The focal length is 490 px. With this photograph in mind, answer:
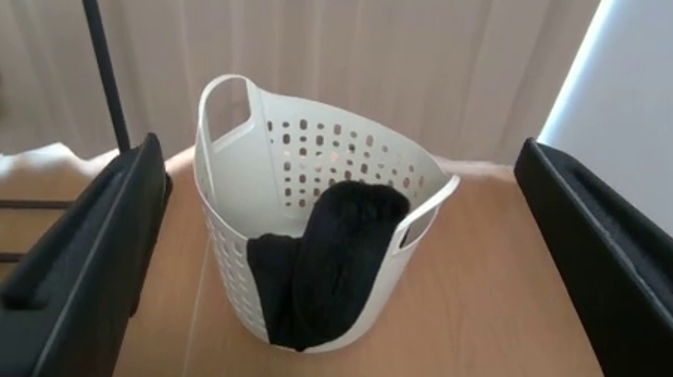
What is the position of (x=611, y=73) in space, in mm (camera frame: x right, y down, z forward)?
(573, -241, 1041)

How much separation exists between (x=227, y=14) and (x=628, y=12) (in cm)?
81.3

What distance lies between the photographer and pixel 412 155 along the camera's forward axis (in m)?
0.88

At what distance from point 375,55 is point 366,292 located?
2.189 ft

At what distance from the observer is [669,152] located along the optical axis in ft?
2.90

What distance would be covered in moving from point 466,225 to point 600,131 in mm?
354

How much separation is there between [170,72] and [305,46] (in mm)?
325

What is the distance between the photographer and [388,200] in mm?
687

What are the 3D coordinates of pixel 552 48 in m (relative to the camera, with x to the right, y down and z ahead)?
(0.490, -0.319, 1.123)

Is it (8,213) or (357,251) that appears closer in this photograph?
(357,251)

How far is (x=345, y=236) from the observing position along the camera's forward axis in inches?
25.16

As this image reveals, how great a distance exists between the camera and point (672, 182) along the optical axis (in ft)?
2.88

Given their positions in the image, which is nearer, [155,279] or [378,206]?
[378,206]

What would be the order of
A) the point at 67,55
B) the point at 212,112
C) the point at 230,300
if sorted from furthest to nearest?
the point at 212,112
the point at 67,55
the point at 230,300

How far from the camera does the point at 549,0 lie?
3.444 feet

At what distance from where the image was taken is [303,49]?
1.10 metres

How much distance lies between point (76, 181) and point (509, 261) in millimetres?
1060

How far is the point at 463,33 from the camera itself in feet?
3.58

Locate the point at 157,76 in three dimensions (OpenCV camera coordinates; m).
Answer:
(-0.417, -0.262, 1.109)

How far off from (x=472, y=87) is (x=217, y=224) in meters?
0.75

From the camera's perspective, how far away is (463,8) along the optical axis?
3.456ft

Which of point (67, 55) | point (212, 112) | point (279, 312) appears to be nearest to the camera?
point (279, 312)

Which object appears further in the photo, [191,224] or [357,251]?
[191,224]
